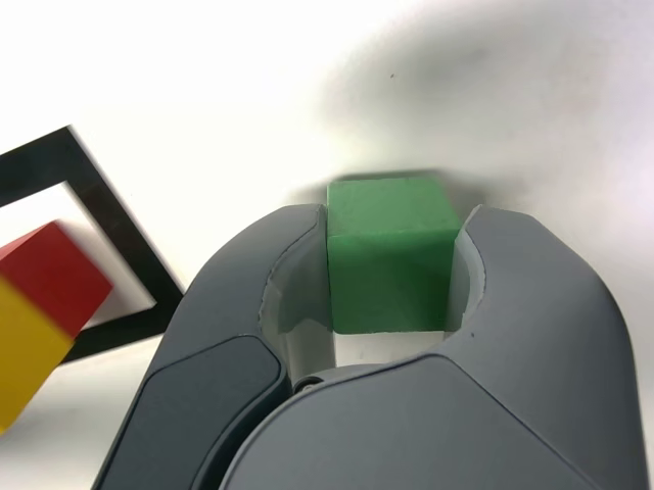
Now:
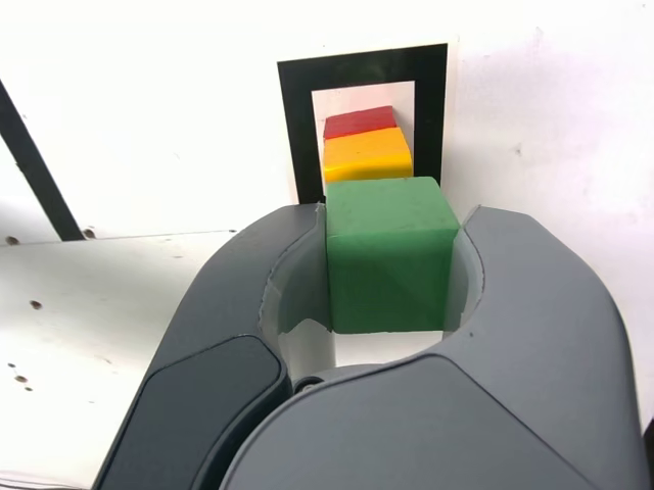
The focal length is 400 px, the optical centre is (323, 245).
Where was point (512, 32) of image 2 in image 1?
[142, 84]
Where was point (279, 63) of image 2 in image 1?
out of view
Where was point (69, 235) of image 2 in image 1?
out of view
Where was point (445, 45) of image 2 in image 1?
[67, 128]
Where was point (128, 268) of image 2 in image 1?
out of view
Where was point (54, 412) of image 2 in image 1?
out of view
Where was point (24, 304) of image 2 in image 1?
out of view
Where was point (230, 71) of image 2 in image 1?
out of view
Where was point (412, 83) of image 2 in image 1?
[61, 186]
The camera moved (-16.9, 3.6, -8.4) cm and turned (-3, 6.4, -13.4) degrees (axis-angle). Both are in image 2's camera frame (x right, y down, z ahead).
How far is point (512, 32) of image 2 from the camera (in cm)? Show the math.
Same point in image 1: (142, 84)
Lens distortion: small
Corrected for the turn = (142, 84) rotated by (3, -6.4, 13.4) degrees = (129, 3)
Shift in x = 129 - 512 = -383 px
Pixels from centre = 129 - 323 = -194 px
Depth = (focal length × move right - pixels from centre × move ahead) / shift = (400 × (-16.9) - (-194) × (-8.4)) / (-383) = (-6760 - 1629.6) / (-383) = -8389.6 / (-383) = 21.9 cm
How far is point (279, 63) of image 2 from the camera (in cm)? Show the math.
Same point in image 1: out of view, so can't triangulate
Depth ≈ 23.1 cm
